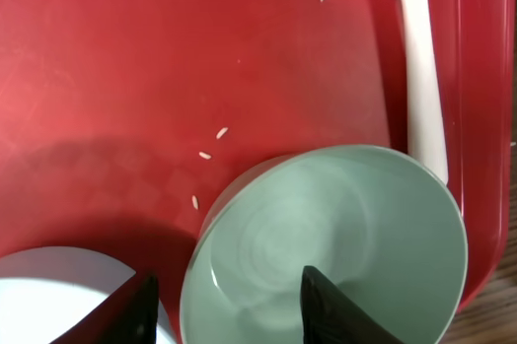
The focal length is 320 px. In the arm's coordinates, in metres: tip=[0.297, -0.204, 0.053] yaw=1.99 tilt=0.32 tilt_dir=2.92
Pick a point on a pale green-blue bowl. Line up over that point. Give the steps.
Pale green-blue bowl: at (340, 237)
Going straight down, the gripper lands at: (206, 217)
Offset right in the picture: about 0.070 m
Offset up in the picture: about -0.016 m
Picture right, in the arm's axes = (cos(yaw), sin(yaw)) = (cos(1.99), sin(1.99)) = (-0.407, 0.913)
Picture up, in the arm's axes = (-sin(yaw), cos(yaw)) = (-0.913, -0.407)
Move = offset right * picture right + offset up * picture up = 0.070 * (-0.407, 0.913) + (-0.016) * (-0.913, -0.407) = (-0.014, 0.070) m
New position = tip + move = (0.297, -0.204) + (-0.014, 0.070) = (0.283, -0.134) m
Distance to move = sqrt((-0.014)^2 + 0.070^2) = 0.071 m
Lined up to begin with (within 0.02 m)? 0.071 >= 0.02, so no
